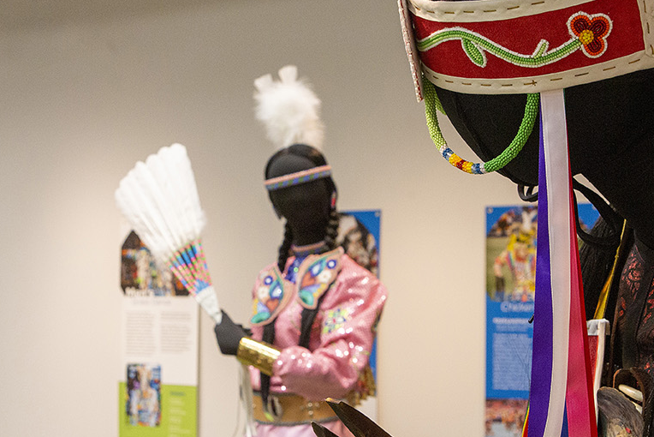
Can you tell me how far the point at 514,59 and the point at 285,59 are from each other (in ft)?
15.3

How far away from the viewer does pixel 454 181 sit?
16.1 feet

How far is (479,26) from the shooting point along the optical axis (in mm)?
865

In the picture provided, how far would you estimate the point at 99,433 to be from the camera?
19.4 ft

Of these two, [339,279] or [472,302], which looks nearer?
[339,279]

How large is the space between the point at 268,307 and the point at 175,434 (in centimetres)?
306

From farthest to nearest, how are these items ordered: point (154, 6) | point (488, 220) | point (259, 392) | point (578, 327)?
point (154, 6), point (488, 220), point (259, 392), point (578, 327)

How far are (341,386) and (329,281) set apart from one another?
34 cm

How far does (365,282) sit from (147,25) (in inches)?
148

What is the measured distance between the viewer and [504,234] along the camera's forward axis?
15.7 ft

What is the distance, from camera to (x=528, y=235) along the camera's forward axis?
473 centimetres

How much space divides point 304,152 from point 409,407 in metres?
2.43

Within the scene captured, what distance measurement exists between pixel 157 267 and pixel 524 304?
92.0 inches

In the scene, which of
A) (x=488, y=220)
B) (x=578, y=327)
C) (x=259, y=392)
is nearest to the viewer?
(x=578, y=327)

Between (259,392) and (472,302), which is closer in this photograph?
(259,392)

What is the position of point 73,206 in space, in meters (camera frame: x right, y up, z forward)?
(-1.71, 0.08, 6.18)

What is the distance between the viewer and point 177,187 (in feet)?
9.18

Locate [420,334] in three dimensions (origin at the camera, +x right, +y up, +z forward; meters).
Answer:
(0.51, -0.63, 4.93)

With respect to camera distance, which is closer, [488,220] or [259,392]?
[259,392]

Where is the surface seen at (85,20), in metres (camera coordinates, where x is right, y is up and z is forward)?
(-1.63, 1.32, 6.25)

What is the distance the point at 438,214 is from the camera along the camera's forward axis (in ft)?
16.2

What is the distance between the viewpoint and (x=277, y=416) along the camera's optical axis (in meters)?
2.66

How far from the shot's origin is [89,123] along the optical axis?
6.15 metres
